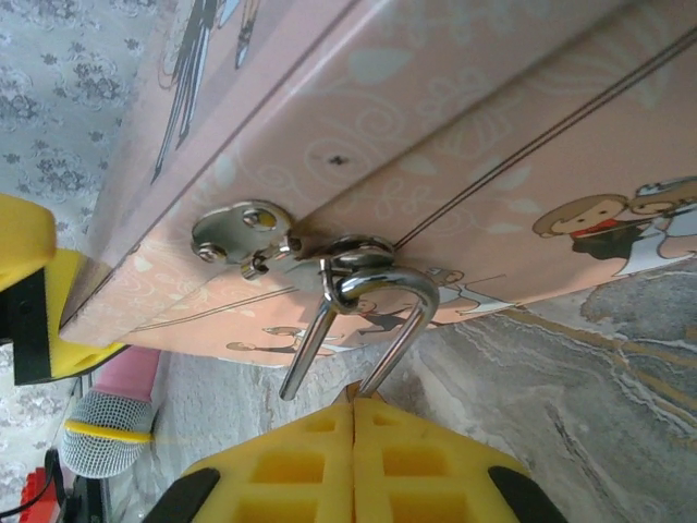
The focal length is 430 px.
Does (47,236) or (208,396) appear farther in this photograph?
(208,396)

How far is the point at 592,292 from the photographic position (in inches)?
3.80

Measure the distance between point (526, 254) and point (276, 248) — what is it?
0.046m

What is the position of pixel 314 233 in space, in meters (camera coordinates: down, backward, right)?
(-0.004, -0.069, -0.006)

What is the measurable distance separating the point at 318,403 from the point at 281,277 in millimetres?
90

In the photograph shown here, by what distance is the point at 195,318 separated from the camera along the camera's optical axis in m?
0.116

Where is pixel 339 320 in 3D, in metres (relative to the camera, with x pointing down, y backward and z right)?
(0.016, -0.114, -0.003)

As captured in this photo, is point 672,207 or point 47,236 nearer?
point 672,207

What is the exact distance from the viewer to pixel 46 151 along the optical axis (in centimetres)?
46.9

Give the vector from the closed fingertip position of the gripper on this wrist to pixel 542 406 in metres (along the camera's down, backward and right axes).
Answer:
(-0.002, -0.004, 0.044)

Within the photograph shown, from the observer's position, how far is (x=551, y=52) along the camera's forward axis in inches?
1.54

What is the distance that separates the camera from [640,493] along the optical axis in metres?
0.080

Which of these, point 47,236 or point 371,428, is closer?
point 371,428

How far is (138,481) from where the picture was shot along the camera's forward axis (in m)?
0.281

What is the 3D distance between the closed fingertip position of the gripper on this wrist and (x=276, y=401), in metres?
0.098

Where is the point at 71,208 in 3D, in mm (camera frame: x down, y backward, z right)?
(-61, -494, -328)

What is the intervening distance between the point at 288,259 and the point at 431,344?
2.66 inches

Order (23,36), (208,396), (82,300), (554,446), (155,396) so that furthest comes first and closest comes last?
(23,36), (155,396), (208,396), (82,300), (554,446)

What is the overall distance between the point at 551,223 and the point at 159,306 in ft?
0.291

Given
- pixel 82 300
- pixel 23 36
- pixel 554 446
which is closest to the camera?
pixel 554 446

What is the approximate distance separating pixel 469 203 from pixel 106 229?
10.6cm

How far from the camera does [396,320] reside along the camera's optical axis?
0.117m

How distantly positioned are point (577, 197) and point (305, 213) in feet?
0.133

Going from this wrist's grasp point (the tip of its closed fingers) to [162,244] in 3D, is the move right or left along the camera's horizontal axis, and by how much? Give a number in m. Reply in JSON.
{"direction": "left", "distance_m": 0.034}

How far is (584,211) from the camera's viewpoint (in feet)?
0.219

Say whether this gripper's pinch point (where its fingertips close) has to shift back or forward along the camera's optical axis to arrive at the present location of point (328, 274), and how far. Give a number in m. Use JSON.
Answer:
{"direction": "back", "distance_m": 0.021}

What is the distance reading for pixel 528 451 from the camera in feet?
0.320
